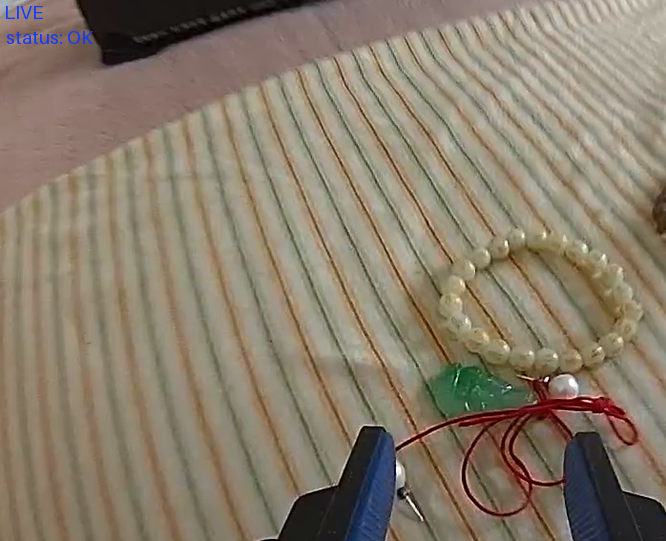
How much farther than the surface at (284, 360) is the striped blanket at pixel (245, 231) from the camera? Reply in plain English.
Depth difference is 1.4 in.
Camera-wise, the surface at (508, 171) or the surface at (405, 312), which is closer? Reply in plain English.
That would be the surface at (405, 312).
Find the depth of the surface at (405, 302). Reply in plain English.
About 7.5 in from the camera.
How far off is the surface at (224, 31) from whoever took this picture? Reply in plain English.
About 12.7 in from the camera.
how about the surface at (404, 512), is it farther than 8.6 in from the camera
Nope
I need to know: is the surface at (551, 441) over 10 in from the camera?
Nope
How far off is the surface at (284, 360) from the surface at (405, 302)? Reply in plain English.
Close to 1.7 in.
